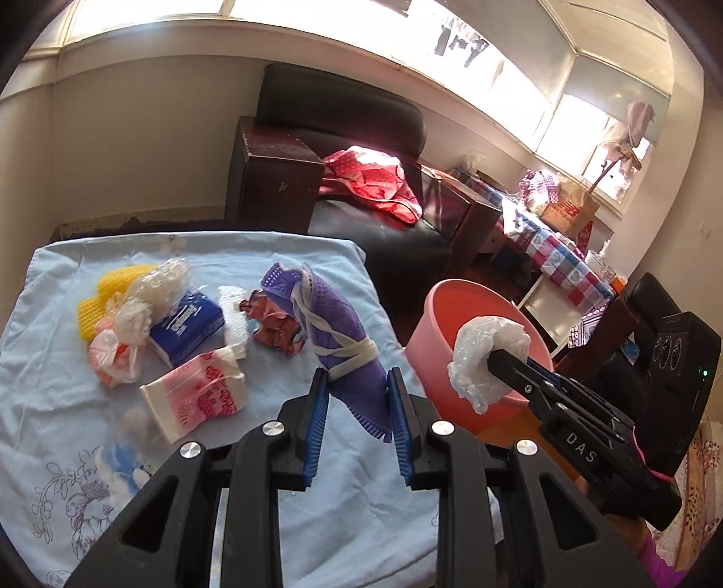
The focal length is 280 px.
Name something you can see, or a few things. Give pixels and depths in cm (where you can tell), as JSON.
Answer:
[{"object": "checked-cloth table", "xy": [560, 258], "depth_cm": 117.3}, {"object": "pink bucket", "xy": [452, 308], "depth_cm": 43.4}, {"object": "light blue flowered sheet", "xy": [68, 430]}, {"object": "purple mesh cloth", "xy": [334, 326]}, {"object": "crumpled red wrapper", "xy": [275, 326], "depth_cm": 25.2}]

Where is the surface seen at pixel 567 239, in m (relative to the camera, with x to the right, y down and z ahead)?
(1.238, -0.400, 1.283)

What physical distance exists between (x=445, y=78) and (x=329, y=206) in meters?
1.206

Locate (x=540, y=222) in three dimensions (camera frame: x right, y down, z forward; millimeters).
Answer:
(1087, -506, 1359)

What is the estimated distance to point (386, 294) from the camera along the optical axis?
3.115 feet

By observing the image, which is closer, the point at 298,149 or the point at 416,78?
the point at 298,149

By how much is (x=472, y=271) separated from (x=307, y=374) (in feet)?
5.557

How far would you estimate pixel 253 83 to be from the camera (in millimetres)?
809

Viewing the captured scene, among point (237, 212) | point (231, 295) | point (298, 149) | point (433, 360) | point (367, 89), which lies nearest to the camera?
point (231, 295)

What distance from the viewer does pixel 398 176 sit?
3.227ft

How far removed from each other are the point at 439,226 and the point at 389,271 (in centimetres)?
31.8

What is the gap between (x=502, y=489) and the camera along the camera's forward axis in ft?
0.198

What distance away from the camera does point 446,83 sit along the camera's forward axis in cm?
116.8

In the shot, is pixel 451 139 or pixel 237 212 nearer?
pixel 237 212

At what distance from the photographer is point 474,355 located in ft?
0.579

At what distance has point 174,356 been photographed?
0.656ft

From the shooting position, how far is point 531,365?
0.168 m

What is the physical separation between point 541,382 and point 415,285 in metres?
0.855
